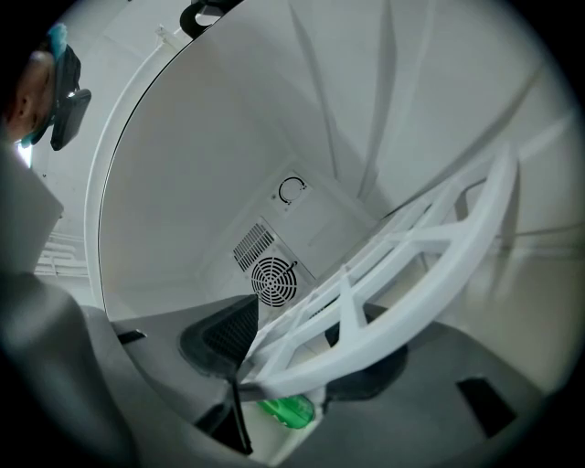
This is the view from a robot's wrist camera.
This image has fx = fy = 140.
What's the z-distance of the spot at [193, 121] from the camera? It's 92 millimeters away.
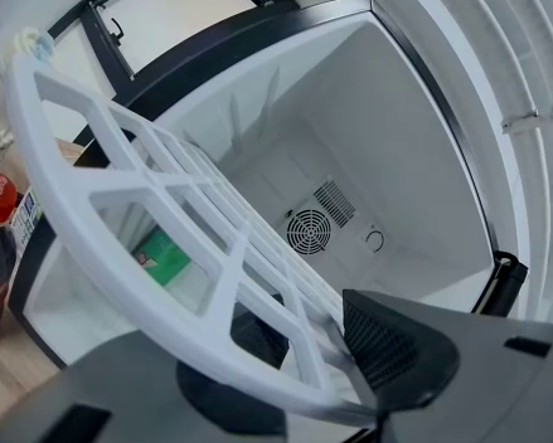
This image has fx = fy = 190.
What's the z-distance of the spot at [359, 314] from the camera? It's 80 millimeters away.
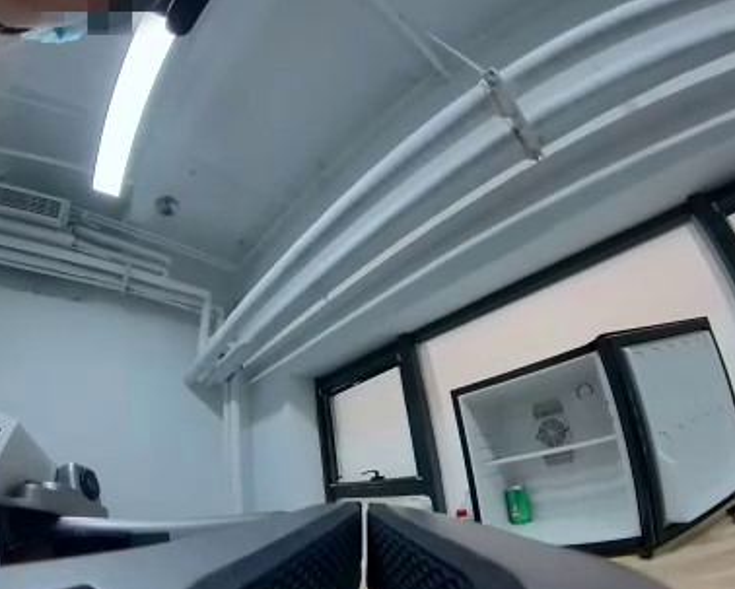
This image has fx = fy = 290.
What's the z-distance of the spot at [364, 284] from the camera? It's 1662 millimeters away.
